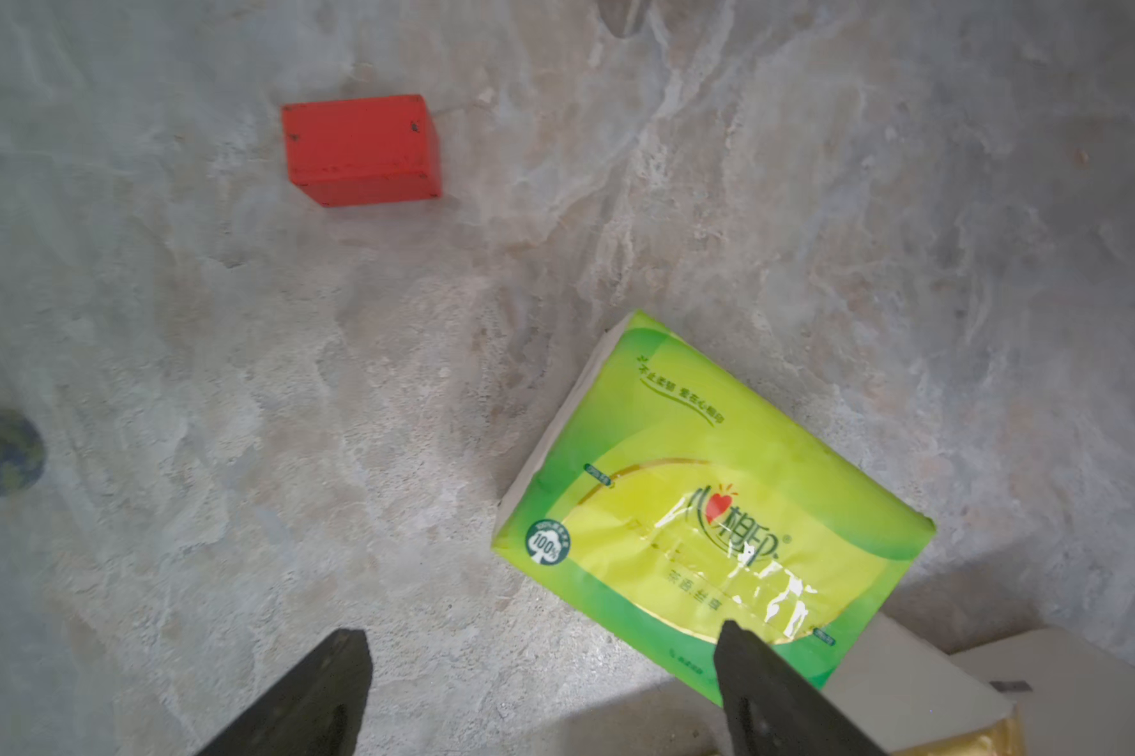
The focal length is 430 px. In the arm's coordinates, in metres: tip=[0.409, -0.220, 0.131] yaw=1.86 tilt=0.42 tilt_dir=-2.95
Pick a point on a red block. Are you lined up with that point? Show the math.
Red block: at (365, 145)
Going straight down, the gripper lands at: (542, 549)
Error right in the image ≈ -0.069 m
Error up in the image ≈ 0.141 m
Image right, in the arm's axes = (cos(yaw), sin(yaw)) = (cos(1.86), sin(1.86)) = (-0.285, 0.958)
Image up, in the arm's axes = (-sin(yaw), cos(yaw)) = (-0.958, -0.285)
Move = error right × image right + error up × image up = -0.069 × (-0.285, 0.958) + 0.141 × (-0.958, -0.285) = (-0.115, -0.106) m
Target = tip + move = (0.409, -0.220) + (-0.115, -0.106) = (0.294, -0.326) m
Length of the move = √((-0.115)² + (-0.106)²) = 0.156 m
Lined up (within 0.02 m)? 0.156 ≥ 0.02, so no
